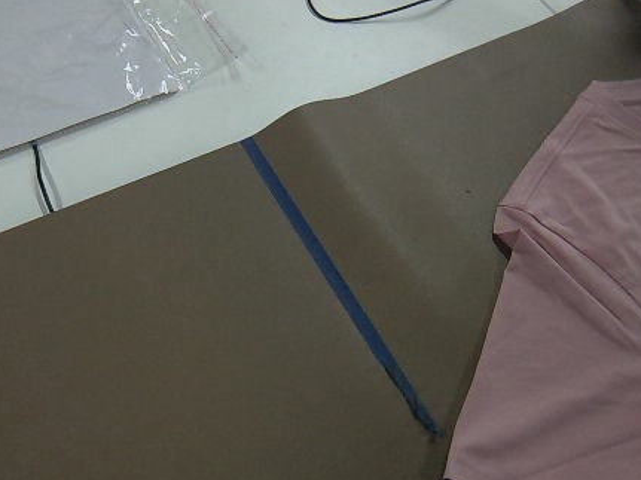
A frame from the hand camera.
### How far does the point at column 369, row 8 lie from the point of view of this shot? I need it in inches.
The camera is 29.8 in from the point at column 369, row 8.

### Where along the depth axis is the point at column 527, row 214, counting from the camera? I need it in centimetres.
About 48.7 cm from the camera.

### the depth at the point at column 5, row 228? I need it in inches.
That's 22.9 in.

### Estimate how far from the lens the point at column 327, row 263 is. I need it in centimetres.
Close to 46.2 cm.

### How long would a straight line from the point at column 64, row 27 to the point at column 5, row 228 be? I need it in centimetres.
Looks like 23.9 cm.

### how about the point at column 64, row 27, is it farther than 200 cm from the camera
no

